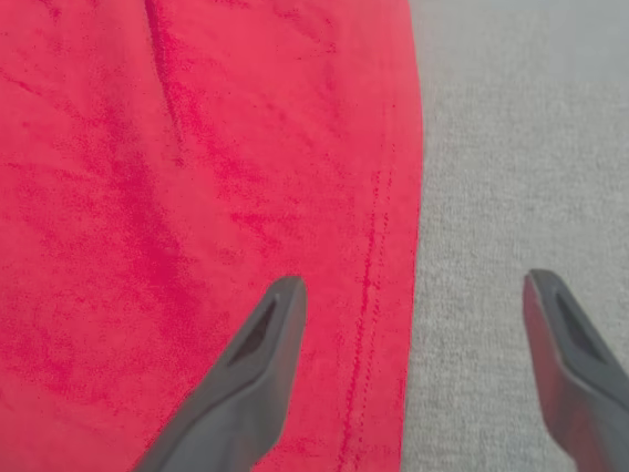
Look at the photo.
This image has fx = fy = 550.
Comparing the surface at <297, 227> and the surface at <140, 420>, the more distant object is the surface at <297, 227>.
The surface at <443, 67> lies at roughly 25.6 cm from the camera.
Of the surface at <590, 371> and the surface at <517, 344>, the lower depth value goes to the surface at <590, 371>.
Measured in 3D, the distance from the surface at <414, 209> to the surface at <140, 420> is 11.2 cm.
The surface at <414, 209> has a depth from the camera of 20.0 cm.
The vector from the surface at <443, 67> to the surface at <590, 371> has a length of 20.9 cm.
The depth at the surface at <78, 190> is 21.8 cm.
